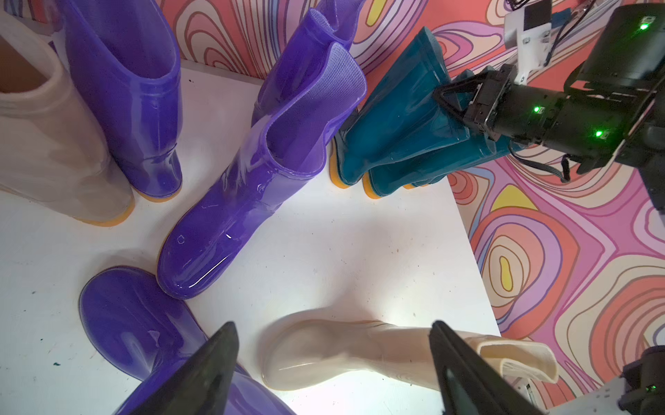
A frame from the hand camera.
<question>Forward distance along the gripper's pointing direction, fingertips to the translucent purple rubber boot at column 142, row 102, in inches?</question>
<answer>About 4.1 inches, forward only.</answer>
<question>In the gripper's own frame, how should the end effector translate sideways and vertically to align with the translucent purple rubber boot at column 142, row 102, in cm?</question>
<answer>Go 12.7 centimetres left and 7.5 centimetres up.</answer>
